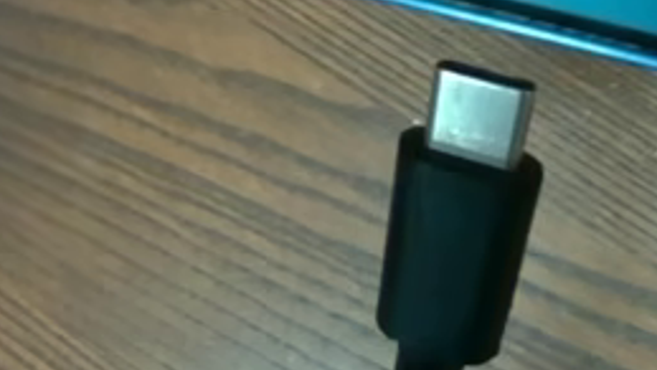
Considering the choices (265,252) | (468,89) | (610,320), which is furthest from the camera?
(265,252)

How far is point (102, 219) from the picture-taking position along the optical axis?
279 mm

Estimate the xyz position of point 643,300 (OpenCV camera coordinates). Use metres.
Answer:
(0.087, 0.032, 0.219)

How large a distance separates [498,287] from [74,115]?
0.727 feet

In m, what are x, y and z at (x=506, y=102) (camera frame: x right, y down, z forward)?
(0.018, -0.008, 0.080)

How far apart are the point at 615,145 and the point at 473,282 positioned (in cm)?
15.1

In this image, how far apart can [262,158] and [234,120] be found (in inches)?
0.59

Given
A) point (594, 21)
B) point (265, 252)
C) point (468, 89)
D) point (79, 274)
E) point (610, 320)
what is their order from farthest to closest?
1. point (79, 274)
2. point (265, 252)
3. point (610, 320)
4. point (468, 89)
5. point (594, 21)

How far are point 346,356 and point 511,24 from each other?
203mm

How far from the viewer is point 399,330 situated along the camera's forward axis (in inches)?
3.54

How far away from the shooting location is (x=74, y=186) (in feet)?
0.93

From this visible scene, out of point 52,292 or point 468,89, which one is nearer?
point 468,89

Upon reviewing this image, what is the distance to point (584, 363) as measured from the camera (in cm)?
22.5

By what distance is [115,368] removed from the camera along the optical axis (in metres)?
0.28

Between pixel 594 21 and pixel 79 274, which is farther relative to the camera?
pixel 79 274

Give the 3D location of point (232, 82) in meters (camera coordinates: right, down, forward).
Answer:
(-0.029, -0.031, 0.260)

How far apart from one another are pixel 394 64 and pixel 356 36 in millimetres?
14

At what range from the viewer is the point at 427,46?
0.780 ft

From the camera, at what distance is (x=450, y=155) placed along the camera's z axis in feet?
0.27

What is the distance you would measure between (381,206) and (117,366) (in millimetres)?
107

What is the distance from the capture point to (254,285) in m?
0.26

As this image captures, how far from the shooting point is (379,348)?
247 millimetres

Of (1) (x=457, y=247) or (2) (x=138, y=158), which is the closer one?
(1) (x=457, y=247)
